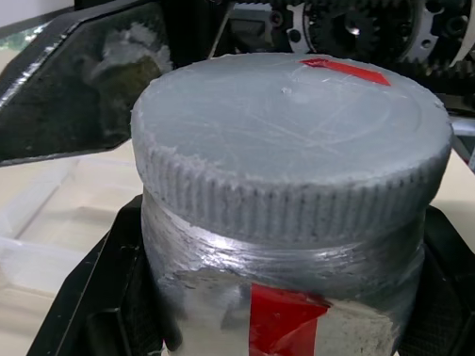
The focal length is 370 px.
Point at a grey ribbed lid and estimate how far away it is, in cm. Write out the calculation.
Location: (263, 147)
Endpoints: (135, 147), (449, 147)
Span in the image = 449 - 135 = 314 px
Actual span: about 4.7 cm
Distance from the camera = focal length * actual span / span in the image = 370 * 4.7 / 314 = 5.5 cm
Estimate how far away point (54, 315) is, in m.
0.06
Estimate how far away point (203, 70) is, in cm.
6.8
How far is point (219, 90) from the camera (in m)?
0.06
